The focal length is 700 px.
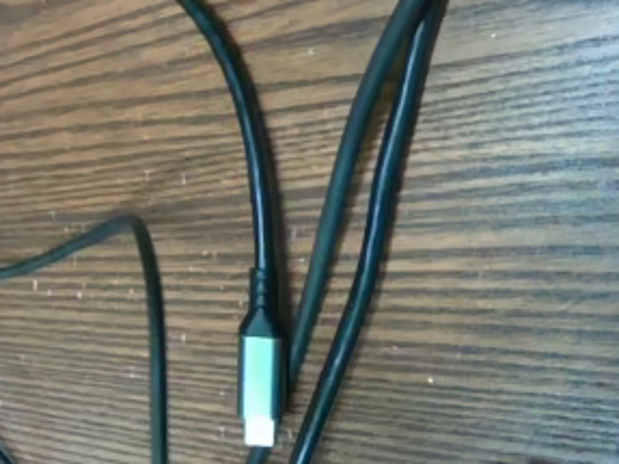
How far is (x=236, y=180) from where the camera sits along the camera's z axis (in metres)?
0.172

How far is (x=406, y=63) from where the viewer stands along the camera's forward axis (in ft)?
0.467

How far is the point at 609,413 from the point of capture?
0.132 m

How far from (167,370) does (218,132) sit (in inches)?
2.69

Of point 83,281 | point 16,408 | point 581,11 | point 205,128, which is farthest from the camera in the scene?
point 16,408

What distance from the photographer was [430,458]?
15.4cm

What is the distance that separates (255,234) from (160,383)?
60 mm

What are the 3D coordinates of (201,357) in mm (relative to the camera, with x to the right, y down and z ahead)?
(-29, 33, 186)

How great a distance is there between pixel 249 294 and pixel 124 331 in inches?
1.91

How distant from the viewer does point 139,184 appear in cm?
18.9

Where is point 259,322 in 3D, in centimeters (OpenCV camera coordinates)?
(-1.1, 2.1, 16.3)

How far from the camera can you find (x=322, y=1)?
0.153 m

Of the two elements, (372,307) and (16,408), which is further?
(16,408)

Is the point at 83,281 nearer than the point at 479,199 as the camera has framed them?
No

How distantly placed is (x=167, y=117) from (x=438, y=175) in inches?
2.96

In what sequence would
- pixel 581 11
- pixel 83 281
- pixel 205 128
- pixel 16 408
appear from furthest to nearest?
1. pixel 16 408
2. pixel 83 281
3. pixel 205 128
4. pixel 581 11

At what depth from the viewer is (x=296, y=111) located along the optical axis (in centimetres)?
16.0

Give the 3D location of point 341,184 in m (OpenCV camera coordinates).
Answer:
(0.007, -0.010, 0.153)

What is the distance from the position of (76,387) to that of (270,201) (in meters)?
0.098

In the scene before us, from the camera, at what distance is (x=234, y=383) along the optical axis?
18.1cm

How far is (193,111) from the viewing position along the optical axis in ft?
0.576

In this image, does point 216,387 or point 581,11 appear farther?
point 216,387

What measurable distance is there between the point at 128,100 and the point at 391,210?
81 millimetres
